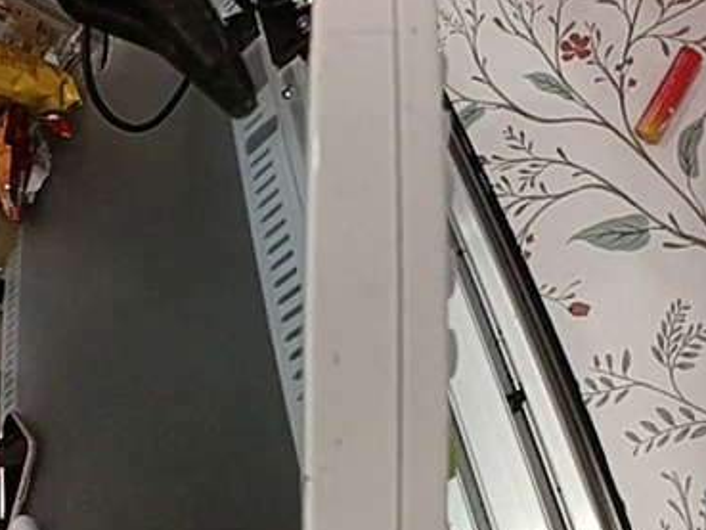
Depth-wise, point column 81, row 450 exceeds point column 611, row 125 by 187 mm.
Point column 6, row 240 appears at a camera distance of 655 mm.
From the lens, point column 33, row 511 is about 465 mm away.
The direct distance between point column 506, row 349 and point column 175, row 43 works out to 199 mm.
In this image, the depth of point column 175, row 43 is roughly 84 mm.
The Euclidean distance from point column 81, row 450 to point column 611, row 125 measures 406 mm.
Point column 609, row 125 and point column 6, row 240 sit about 634 mm from each other.
